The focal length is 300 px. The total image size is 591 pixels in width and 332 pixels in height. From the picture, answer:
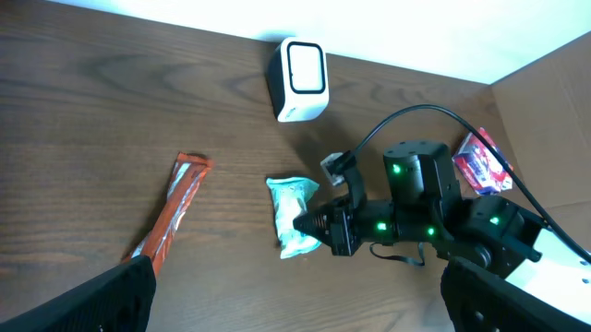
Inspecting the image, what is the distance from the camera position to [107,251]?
35.7 cm

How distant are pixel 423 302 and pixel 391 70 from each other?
528 mm

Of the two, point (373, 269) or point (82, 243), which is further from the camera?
point (373, 269)

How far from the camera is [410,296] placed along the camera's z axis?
1.846 ft

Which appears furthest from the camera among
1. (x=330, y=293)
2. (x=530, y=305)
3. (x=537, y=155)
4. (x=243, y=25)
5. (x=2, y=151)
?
(x=537, y=155)

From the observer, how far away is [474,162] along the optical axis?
0.714m

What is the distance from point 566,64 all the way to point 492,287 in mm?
1021

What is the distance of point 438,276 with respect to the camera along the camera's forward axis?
613 millimetres

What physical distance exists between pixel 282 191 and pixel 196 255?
0.156 metres

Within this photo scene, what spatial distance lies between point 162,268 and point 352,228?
0.248 meters

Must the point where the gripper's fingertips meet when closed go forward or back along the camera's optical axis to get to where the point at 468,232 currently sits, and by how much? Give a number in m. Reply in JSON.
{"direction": "forward", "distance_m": 0.202}

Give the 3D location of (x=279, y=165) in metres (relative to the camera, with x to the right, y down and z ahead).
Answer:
(-0.031, -0.002, 0.507)

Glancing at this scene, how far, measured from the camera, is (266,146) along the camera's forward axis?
19.94 inches

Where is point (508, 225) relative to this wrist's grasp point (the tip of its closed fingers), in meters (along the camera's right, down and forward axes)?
(0.210, 0.025, 0.199)

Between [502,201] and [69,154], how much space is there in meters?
0.506

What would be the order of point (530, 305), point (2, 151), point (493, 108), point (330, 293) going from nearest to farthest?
point (530, 305)
point (2, 151)
point (330, 293)
point (493, 108)

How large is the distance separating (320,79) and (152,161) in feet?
0.967

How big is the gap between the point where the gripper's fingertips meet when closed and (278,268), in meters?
0.380

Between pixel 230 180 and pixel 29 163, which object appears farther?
pixel 230 180

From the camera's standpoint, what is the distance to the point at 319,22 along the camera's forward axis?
1.796 feet

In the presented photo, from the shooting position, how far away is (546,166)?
0.840m

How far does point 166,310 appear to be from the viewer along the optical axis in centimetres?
37.0

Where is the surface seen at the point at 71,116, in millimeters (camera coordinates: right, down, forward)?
(-290, -64, 380)

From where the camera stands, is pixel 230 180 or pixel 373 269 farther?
pixel 373 269

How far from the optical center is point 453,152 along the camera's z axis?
770 mm

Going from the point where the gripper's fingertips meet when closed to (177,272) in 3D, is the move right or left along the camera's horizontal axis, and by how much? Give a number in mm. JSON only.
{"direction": "left", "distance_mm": 155}

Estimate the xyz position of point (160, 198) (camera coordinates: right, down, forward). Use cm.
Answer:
(-18.5, 4.3, 40.3)
